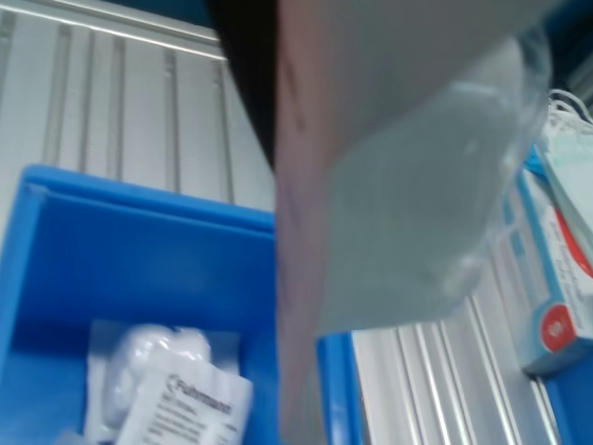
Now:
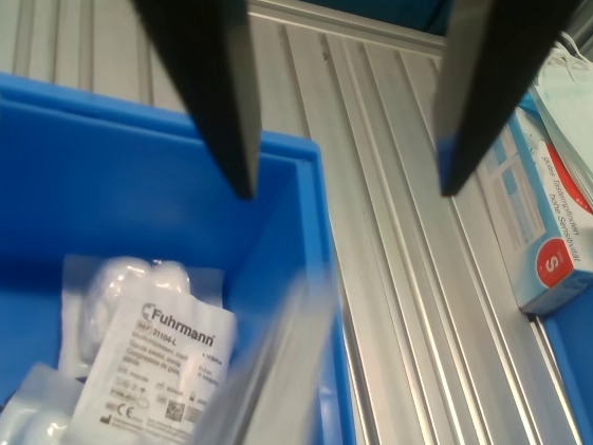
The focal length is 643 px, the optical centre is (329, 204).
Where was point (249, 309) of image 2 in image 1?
[265, 376]
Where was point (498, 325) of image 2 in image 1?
[501, 385]
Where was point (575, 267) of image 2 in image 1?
[578, 334]
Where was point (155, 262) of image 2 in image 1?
[177, 329]
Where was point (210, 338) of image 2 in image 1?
[229, 407]
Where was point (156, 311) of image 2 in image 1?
[180, 382]
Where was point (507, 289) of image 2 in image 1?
[512, 349]
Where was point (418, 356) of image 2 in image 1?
[423, 419]
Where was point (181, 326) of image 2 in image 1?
[201, 395]
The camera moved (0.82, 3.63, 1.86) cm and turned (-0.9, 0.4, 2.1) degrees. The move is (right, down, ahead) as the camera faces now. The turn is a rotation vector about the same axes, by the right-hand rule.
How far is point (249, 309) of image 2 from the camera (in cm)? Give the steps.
Match in image 1: (265, 376)
Lens distortion: small
With the camera's turn undone = (265, 376) rotated by (0.9, -0.4, -2.1) degrees = (267, 368)
Disparity in y = 368 - 309 = 59 px
Pixels from centre = 368 - 204 = 164 px
Depth = (focal length * move down - pixels from centre * move ahead) / disparity = (643 * 3.63 - 164 * 1.86) / 59 = (2334.09 - 305.04) / 59 = 2029.05 / 59 = 34.4 cm
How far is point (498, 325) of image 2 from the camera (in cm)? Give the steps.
Match in image 1: (501, 385)
Lens distortion: small
With the camera's turn undone = (501, 385) rotated by (0.9, -0.4, -2.1) degrees = (502, 368)
Disparity in y = 368 - 325 = 43 px
Pixels from centre = 368 - 204 = 164 px
Depth = (focal length * move down - pixels from centre * move ahead) / disparity = (643 * 3.63 - 164 * 1.86) / 43 = (2334.09 - 305.04) / 43 = 2029.05 / 43 = 47.2 cm
